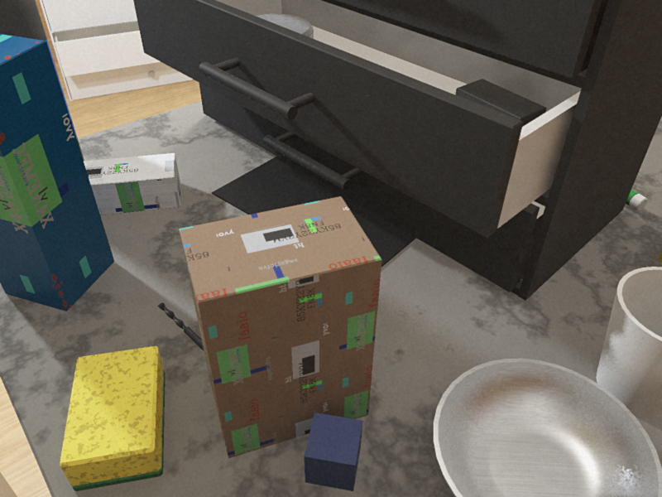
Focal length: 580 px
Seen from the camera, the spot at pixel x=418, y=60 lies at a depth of 63.1 cm.
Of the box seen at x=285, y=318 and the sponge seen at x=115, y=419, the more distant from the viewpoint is the sponge.
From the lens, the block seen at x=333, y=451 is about 36.3 cm away.
